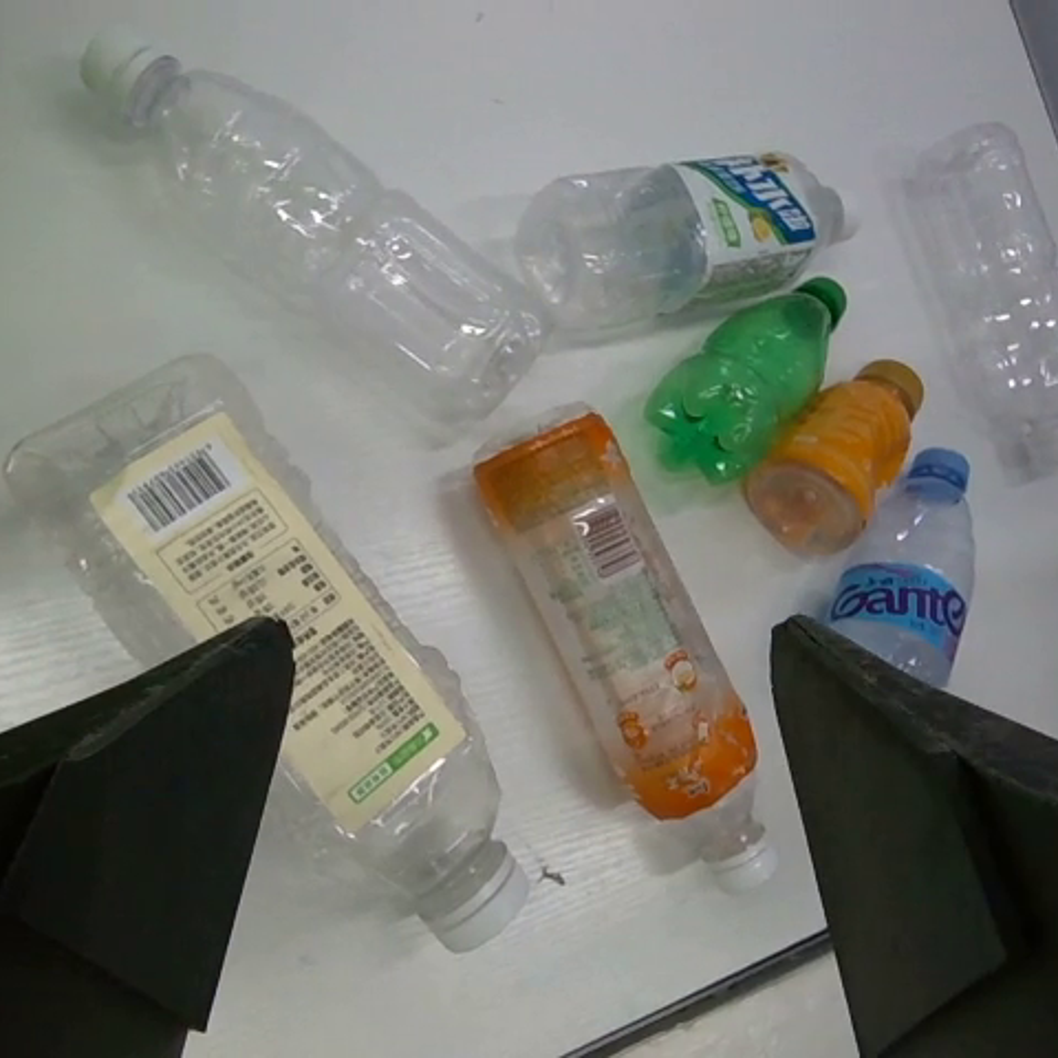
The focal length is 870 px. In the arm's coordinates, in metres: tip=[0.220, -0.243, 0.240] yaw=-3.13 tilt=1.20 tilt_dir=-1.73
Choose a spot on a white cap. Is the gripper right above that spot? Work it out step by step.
White cap: pixel (463, 926)
Spot straight below the gripper: (364, 706)
Error right in the picture ≈ 0.048 m
Error up in the picture ≈ -0.076 m
Picture right, in the arm's axes = (cos(yaw), sin(yaw)) = (cos(-3.13), sin(-3.13)) = (-1.000, -0.012)
Picture up, in the arm's axes = (-sin(yaw), cos(yaw)) = (0.012, -1.000)
Move = error right × picture right + error up × picture up = 0.048 × (-1.000, -0.012) + (-0.076) × (0.012, -1.000) = (-0.049, 0.075) m
Goal = tip + move = (0.220, -0.243) + (-0.049, 0.075) = (0.171, -0.168) m
Length of the move = √((-0.049)² + 0.075²) = 0.090 m
Lined up (within 0.02 m)? 0.090 ≥ 0.02, so no
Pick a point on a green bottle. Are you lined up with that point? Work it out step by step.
Green bottle: pixel (719, 408)
Spot straight below the gripper: (364, 706)
Error right in the picture ≈ 0.158 m
Error up in the picture ≈ 0.141 m
Picture right, in the arm's axes = (cos(yaw), sin(yaw)) = (cos(-3.13), sin(-3.13)) = (-1.000, -0.012)
Picture up, in the arm's axes = (-sin(yaw), cos(yaw)) = (0.012, -1.000)
Move = error right × picture right + error up × picture up = 0.158 × (-1.000, -0.012) + 0.141 × (0.012, -1.000) = (-0.156, -0.143) m
Goal = tip + move = (0.220, -0.243) + (-0.156, -0.143) = (0.064, -0.386) m
Length of the move = √((-0.156)² + (-0.143)²) = 0.212 m
Lined up (within 0.02 m)? 0.212 ≥ 0.02, so no
